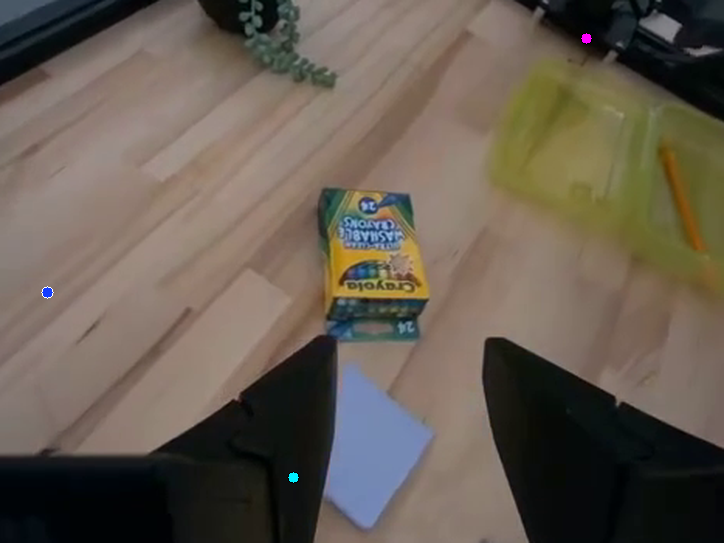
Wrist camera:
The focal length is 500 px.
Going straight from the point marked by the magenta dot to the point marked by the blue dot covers 68.0 cm.
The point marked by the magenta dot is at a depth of 65.6 cm.
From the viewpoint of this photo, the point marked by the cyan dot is 7.0 cm away.
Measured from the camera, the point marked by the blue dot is 33.2 cm away.
